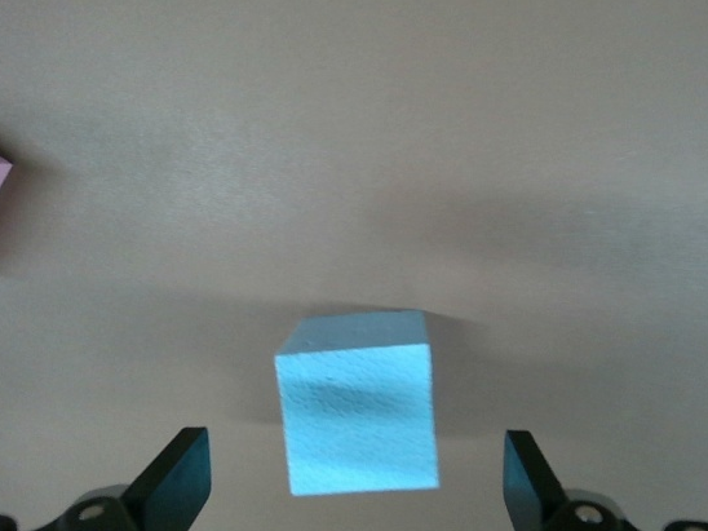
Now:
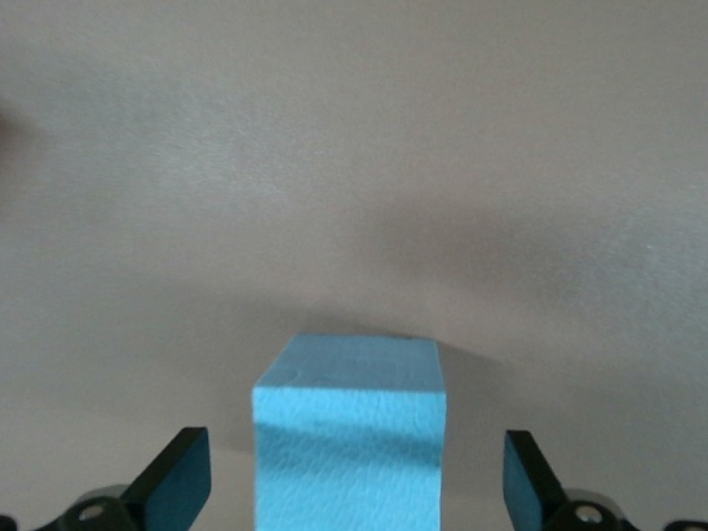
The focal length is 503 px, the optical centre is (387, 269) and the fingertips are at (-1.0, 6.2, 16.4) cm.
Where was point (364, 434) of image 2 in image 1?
[366, 382]
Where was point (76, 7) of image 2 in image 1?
[92, 65]
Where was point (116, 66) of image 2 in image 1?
[130, 110]
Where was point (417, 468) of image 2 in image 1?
[413, 406]
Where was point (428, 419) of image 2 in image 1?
[417, 366]
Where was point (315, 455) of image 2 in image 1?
[330, 403]
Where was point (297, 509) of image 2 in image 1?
[320, 450]
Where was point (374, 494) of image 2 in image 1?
[380, 431]
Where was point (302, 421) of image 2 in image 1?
[317, 378]
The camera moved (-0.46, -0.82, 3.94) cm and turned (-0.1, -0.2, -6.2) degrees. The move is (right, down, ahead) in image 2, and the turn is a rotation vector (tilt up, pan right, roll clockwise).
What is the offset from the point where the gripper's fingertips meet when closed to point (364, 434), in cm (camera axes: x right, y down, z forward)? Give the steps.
In image 1: (366, 382)
Lens distortion: small
Corrected for the turn = (366, 382) rotated by (0.1, 0.2, 6.2) degrees = (356, 378)
Disparity in y = 378 − 434 = -56 px
Pixels from centre = 378 − 269 = 109 px
Depth = (focal length × move down − pixels from centre × move ahead) ÷ disparity = (503 × (-0.82) − 109 × 3.94) ÷ (-56) = (-412.46 − 429.46) ÷ (-56) = -841.92 ÷ (-56) = 15.0 cm
Right of the camera = (x − centre x) × depth ÷ focal length = (364 − 387) × 15.0 ÷ 503 = -0.7 cm
Down from the camera = (y − centre y) × depth ÷ focal length = (434 − 269) × 15.0 ÷ 503 = 4.9 cm
From the fingertips = (right, down, depth) − fingertips = (-0.7, 4.9, 15.0) − (-1.0, 6.2, 16.4) = (0.3, -1.3, -1.4) cm
Between the fingers? maybe
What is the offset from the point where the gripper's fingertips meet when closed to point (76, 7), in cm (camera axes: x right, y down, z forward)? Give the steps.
In image 1: (92, 65)
Lens distortion: small
Corrected for the turn = (92, 65) rotated by (0.1, 0.2, 6.2) degrees = (118, 34)
Disparity in x = 118 − 76 = 42 px
Pixels from centre = 118 − 387 = -269 px
Depth = (focal length × move right − pixels from centre × move ahead) ÷ disparity = (503 × (-0.46) − (-269) × 3.94) ÷ 42 = (-231.38 − (-1059.86)) ÷ 42 = 828.48 ÷ 42 = 19.7 cm
Right of the camera ≈ -12.3 cm
Down from the camera ≈ -10.4 cm
From the fingertips = (right, down, depth) − fingertips = (-12.3, -10.4, 19.7) − (-1.0, 6.2, 16.4) = (-11.3, -16.6, 3.3) cm
Between the fingers? no
